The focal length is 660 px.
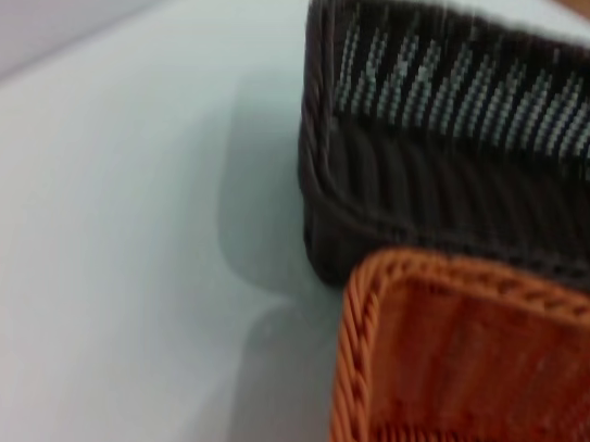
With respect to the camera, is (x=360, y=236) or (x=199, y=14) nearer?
(x=360, y=236)

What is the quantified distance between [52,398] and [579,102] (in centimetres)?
51.9

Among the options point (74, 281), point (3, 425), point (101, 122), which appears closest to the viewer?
point (3, 425)

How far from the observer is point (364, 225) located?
41.9 centimetres

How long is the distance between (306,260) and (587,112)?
32.0cm

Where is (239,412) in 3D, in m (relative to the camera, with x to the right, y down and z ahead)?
(-0.035, 0.121, 0.422)

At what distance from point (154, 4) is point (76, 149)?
22.1cm

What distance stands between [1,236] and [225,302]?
161 millimetres

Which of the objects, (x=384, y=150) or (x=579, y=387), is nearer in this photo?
(x=579, y=387)

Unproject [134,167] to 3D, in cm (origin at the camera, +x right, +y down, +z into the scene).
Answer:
(-13.0, -4.3, 53.6)

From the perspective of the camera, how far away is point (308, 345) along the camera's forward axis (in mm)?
470

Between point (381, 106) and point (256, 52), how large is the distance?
147mm

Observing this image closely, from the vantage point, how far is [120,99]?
0.578m

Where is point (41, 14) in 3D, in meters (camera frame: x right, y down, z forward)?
(-0.209, -0.171, 0.549)

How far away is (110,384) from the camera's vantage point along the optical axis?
1.354 ft

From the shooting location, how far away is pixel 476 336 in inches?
15.78

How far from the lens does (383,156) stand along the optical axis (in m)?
0.613

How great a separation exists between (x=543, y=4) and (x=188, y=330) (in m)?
0.768

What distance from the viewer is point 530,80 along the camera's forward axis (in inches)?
24.28

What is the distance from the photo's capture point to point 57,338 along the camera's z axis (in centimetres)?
42.4

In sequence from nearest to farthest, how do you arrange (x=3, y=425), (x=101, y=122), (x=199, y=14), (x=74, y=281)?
(x=3, y=425) < (x=74, y=281) < (x=101, y=122) < (x=199, y=14)

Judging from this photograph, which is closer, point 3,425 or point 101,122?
point 3,425

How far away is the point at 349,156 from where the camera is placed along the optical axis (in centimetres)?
60.6
